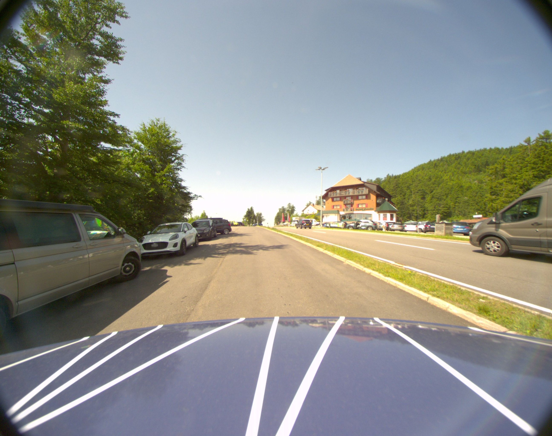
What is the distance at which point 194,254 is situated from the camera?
9.46 metres

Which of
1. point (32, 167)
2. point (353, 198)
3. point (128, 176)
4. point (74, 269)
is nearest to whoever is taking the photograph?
point (74, 269)

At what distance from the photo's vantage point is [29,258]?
3004 millimetres

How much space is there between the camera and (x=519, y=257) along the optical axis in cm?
605

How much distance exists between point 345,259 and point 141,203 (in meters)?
14.0

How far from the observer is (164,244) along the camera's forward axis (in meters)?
7.98

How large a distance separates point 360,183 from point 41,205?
71738mm

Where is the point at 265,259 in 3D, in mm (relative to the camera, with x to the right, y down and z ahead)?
(-470, 1568, 7814)

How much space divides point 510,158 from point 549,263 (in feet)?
219

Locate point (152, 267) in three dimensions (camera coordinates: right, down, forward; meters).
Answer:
(-4.77, 1.80, 7.40)

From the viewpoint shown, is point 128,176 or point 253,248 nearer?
point 253,248

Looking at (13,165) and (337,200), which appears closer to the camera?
(13,165)

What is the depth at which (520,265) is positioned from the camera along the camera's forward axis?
5.93m

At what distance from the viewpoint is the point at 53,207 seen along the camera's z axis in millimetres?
7105

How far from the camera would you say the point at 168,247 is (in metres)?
8.06

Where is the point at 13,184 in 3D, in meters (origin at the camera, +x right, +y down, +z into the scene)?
(-6.95, -0.93, 5.11)

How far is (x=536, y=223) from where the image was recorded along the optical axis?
5774 mm

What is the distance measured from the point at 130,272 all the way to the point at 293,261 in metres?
5.05

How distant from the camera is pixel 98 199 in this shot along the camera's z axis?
7.89 meters

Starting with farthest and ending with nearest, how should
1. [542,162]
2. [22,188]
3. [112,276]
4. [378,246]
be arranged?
[542,162] → [378,246] → [22,188] → [112,276]

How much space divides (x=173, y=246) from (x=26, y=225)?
5141mm

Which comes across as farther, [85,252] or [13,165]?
[13,165]

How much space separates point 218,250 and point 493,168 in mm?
73118
